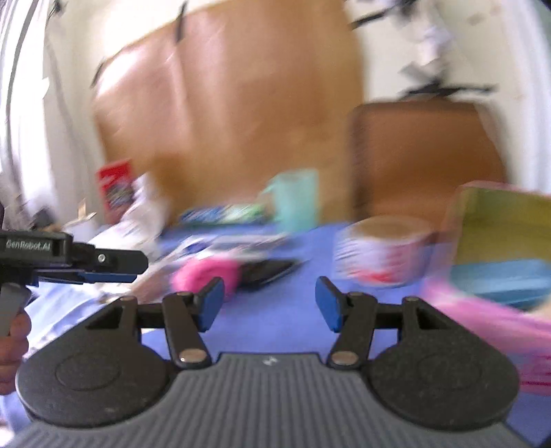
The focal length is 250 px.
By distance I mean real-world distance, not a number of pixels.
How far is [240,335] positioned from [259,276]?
0.088 meters

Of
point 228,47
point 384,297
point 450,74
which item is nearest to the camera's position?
point 384,297

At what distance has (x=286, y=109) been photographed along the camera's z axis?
48.8 centimetres

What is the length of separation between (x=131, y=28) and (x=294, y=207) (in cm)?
72.7

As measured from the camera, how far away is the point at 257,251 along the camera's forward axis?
378 millimetres

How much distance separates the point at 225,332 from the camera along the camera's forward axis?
227mm

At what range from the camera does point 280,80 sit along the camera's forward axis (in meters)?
0.468

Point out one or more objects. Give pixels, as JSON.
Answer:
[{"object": "open pink box", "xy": [499, 241]}]

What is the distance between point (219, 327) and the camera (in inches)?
9.24

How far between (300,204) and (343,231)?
0.292 feet

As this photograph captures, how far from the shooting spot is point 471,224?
309 mm

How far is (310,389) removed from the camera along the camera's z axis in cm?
4.6

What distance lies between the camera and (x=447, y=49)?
11.76 inches

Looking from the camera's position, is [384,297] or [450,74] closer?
[384,297]

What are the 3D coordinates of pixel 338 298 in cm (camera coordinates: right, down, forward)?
(2.7, 3.0, 9.5)

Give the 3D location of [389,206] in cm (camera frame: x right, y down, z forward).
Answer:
(22.7, -2.8, 44.8)

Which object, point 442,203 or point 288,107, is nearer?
point 442,203

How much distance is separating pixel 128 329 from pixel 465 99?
0.592 meters
